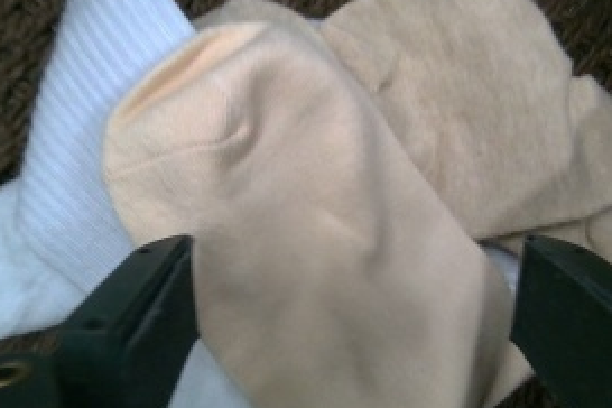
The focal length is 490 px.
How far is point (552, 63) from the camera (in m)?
0.138
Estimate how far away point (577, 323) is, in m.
0.079
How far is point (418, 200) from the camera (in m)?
0.136
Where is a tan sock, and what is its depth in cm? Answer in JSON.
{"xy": [355, 299], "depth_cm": 12.2}
